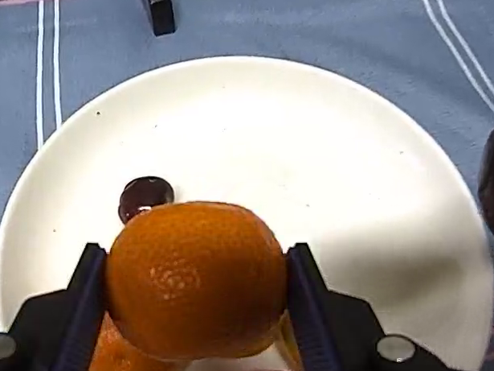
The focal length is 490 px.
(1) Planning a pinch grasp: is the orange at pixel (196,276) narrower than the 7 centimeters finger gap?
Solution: Yes.
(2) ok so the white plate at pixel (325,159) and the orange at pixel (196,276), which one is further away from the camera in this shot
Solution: white plate
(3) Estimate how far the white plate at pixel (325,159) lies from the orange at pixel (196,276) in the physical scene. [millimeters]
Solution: 202
